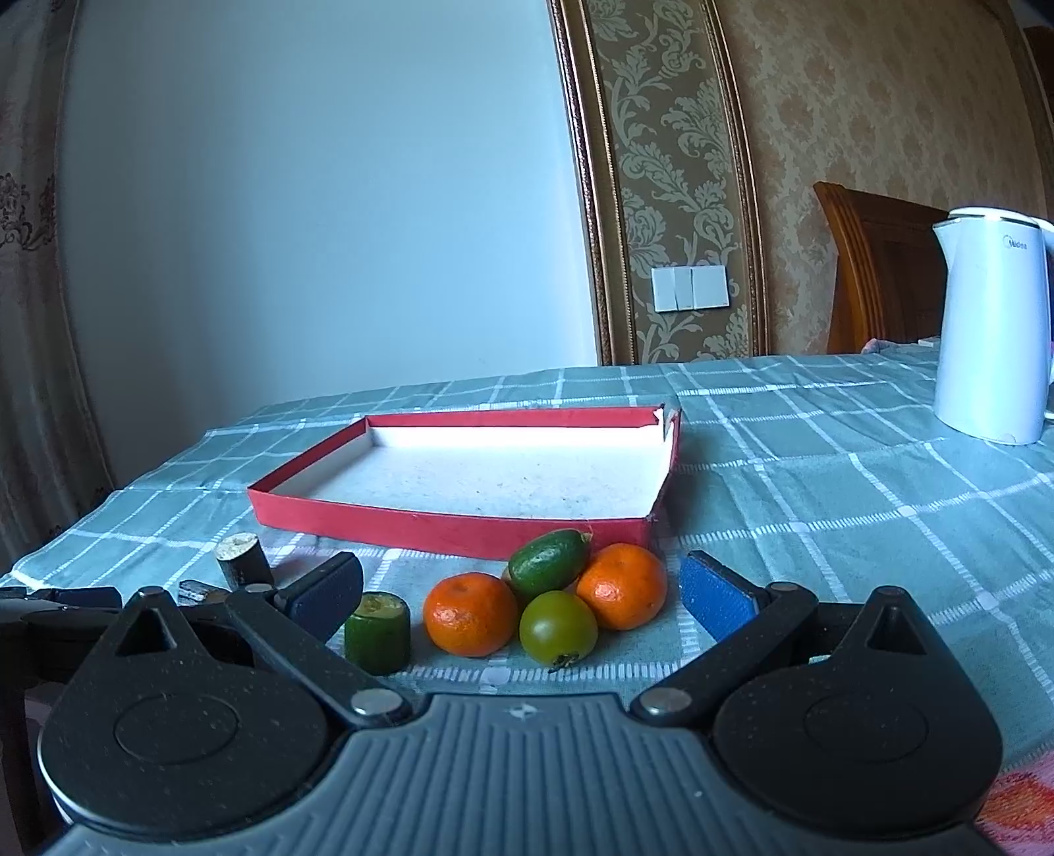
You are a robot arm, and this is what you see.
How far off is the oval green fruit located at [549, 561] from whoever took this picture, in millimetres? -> approx. 230 millimetres
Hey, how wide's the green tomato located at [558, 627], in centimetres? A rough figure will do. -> approx. 4 centimetres
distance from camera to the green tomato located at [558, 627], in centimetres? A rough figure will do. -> approx. 20 centimetres
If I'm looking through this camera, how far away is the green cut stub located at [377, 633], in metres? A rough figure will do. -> approx. 0.21 metres
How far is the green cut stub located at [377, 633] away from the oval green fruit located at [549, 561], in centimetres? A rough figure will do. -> approx. 9 centimetres
